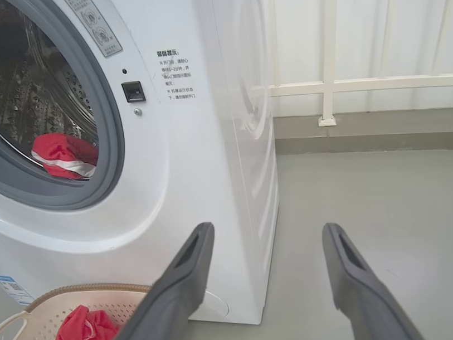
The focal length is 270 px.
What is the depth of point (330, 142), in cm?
115.7
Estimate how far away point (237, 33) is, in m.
0.365
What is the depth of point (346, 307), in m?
0.084
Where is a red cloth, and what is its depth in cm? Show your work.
Location: (64, 154)
Edges: (59, 176), (69, 135)
Size in the image = √((69 - 59)² + (176 - 135)²) = 42 px
Actual size ≈ 8.0 cm
Depth = focal length × actual size / size in the image = 270 × 8.0 / 42 = 51.4 cm
